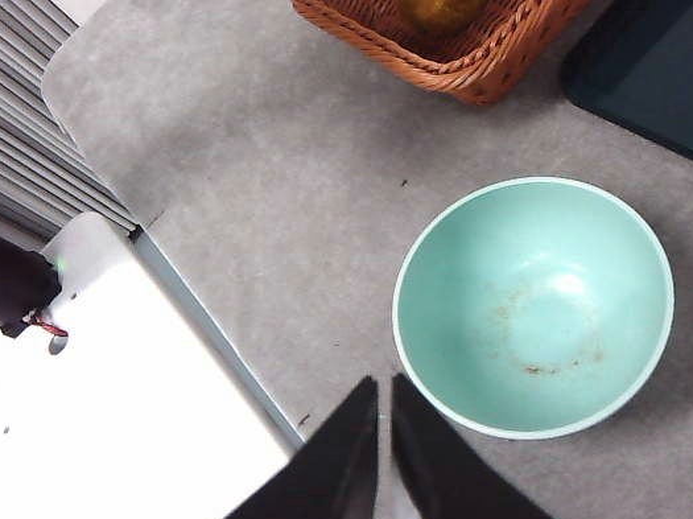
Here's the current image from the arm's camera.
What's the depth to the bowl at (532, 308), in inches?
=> 12.2 in
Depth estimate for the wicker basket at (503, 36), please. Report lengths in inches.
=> 12.5 in
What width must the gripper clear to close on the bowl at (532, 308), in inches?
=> 4.6 in
